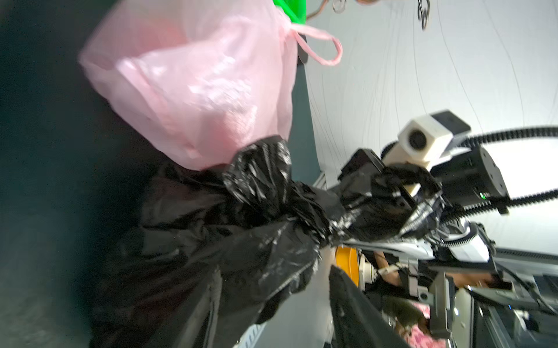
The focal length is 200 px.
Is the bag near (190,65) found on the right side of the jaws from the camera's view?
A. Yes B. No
B
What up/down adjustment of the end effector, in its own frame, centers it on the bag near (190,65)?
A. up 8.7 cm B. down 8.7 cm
A
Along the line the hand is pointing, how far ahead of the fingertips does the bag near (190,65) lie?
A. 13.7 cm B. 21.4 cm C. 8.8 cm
C
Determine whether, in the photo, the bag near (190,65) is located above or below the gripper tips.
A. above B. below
A
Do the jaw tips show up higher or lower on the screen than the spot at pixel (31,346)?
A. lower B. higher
B
